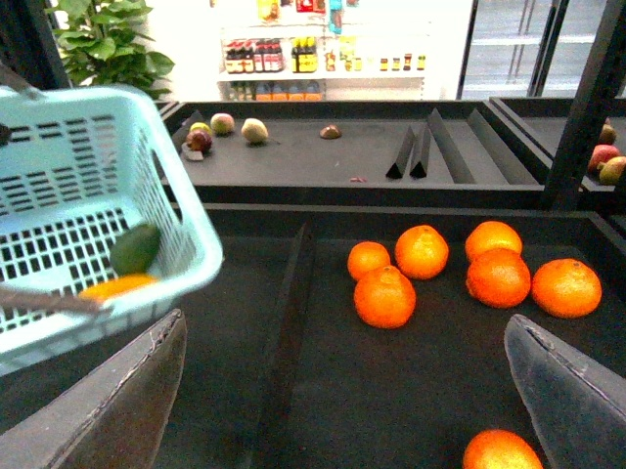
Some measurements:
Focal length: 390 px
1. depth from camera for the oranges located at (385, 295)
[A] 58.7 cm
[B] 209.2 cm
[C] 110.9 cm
[A]
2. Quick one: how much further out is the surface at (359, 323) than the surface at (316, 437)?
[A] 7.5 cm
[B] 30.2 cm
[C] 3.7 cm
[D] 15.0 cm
[D]
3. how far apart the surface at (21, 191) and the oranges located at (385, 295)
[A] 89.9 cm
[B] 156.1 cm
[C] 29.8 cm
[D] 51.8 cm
[D]
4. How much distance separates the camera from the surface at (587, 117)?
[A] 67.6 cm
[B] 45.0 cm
[A]
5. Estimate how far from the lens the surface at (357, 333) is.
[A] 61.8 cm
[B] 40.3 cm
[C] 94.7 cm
[A]
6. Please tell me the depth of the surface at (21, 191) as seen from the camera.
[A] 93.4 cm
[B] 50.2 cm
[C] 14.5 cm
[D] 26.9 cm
[B]
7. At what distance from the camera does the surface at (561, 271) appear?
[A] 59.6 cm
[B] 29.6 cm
[A]
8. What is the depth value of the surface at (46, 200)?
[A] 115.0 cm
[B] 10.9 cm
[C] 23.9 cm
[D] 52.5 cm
[D]
